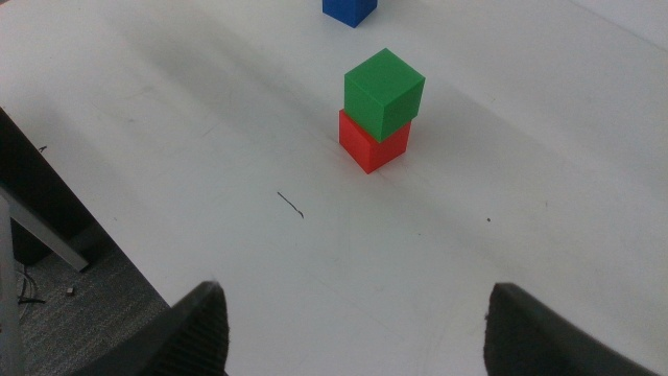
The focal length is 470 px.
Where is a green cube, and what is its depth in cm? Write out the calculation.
Location: (383, 84)
Edges: (354, 121), (409, 66)
Size in pixels = √((409 − 354)² + (121 − 66)²) = 78 px
Real size ≈ 6.9 cm
Depth = focal length × real size / size in pixels = 470 × 6.9 / 78 = 41.6 cm
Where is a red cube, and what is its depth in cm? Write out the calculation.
Location: (372, 153)
Edges: (340, 138), (404, 150)
Size in pixels = √((404 − 340)² + (150 − 138)²) = 65 px
Real size ≈ 6.7 cm
Depth = focal length × real size / size in pixels = 470 × 6.7 / 65 = 48.4 cm
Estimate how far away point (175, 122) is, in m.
0.513
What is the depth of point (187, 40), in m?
0.575
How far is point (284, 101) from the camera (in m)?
0.525
